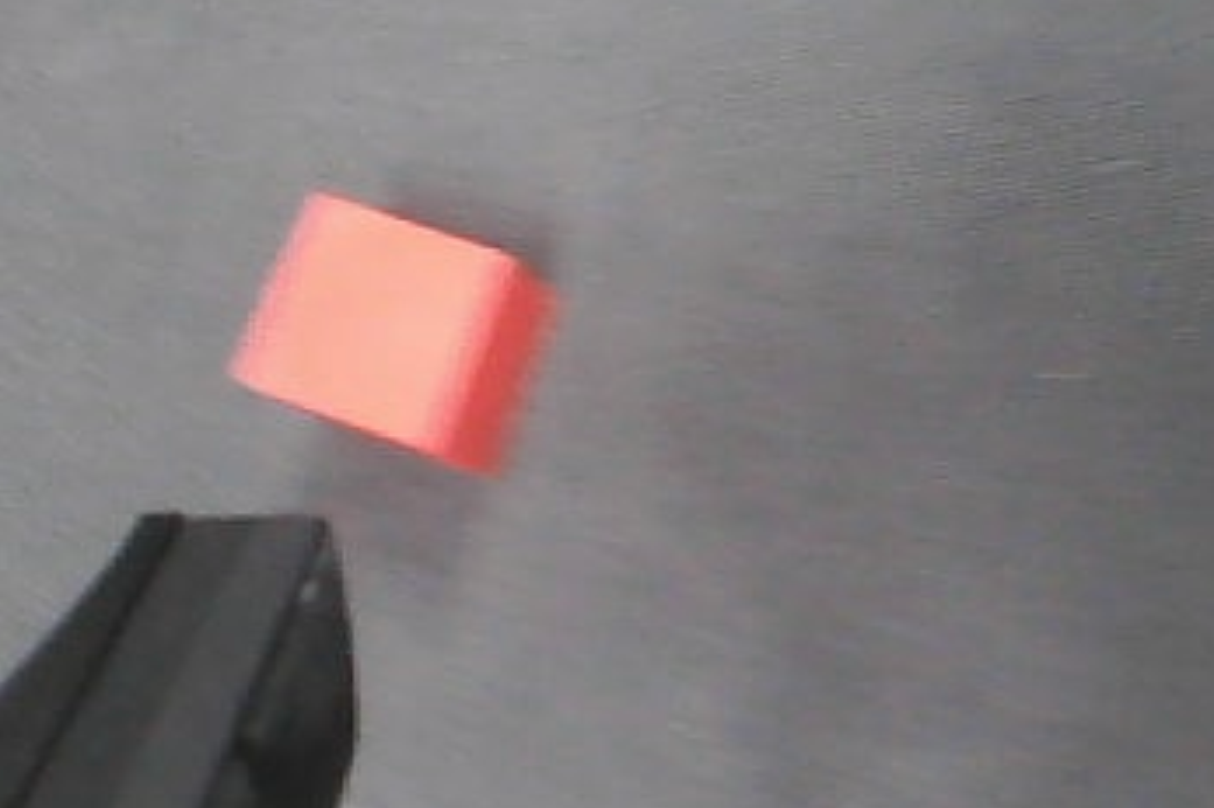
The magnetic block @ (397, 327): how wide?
0.034 m
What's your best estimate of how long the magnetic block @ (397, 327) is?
0.048 m
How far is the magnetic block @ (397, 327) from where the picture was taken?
0.286 m
